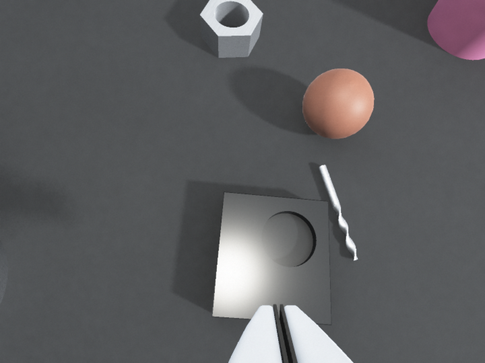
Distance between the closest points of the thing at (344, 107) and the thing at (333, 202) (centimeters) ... 1.7 centimeters
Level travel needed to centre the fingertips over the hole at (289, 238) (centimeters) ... 4.0 centimeters
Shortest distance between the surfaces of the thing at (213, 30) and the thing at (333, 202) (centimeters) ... 9.9 centimeters
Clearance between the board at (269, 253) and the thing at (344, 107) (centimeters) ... 4.1 centimeters
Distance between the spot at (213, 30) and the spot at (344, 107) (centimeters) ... 10.3 centimeters
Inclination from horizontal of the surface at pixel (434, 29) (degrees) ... 83°
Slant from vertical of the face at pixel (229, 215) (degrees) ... 90°
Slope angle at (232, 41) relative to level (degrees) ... 90°
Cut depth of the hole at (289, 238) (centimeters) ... 0.6 centimeters
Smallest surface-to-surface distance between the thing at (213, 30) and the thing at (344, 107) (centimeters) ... 5.5 centimeters
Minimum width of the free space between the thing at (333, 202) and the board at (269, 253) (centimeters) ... 0.7 centimeters
